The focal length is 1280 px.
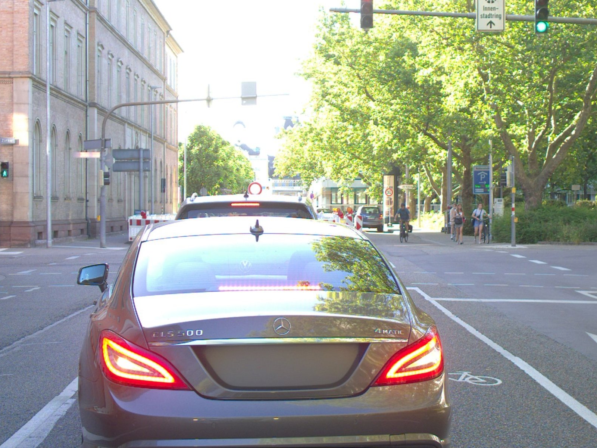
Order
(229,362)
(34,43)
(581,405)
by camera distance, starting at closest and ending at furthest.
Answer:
(229,362) → (581,405) → (34,43)

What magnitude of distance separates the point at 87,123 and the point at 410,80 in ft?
62.2

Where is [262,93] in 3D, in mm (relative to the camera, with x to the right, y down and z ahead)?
(-1347, -4850, 47936)

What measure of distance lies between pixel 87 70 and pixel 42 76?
9737mm

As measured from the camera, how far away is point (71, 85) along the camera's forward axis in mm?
49910

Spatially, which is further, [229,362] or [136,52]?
[136,52]

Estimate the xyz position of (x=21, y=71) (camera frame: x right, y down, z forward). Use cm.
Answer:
(-958, -522, 4422)

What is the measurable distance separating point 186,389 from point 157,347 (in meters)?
0.23

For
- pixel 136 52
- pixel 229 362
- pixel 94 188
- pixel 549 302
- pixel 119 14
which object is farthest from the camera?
pixel 136 52

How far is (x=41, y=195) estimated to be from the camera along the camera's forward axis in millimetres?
44471

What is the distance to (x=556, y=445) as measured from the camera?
8.23 metres

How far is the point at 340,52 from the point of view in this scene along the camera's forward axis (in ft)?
230

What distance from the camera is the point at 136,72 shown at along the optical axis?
66.5 m

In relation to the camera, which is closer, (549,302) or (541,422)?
(541,422)

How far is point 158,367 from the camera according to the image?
5.71 meters

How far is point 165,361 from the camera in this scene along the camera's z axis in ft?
18.7

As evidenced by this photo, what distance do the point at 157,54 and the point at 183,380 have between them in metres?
72.0

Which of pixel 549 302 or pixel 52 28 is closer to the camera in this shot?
pixel 549 302

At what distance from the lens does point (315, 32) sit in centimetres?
7078

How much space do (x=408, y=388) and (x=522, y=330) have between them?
10378mm

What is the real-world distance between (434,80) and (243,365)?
2034 inches

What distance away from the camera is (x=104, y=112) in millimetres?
56743

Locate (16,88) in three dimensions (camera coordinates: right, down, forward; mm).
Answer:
(-9775, -4667, 44358)
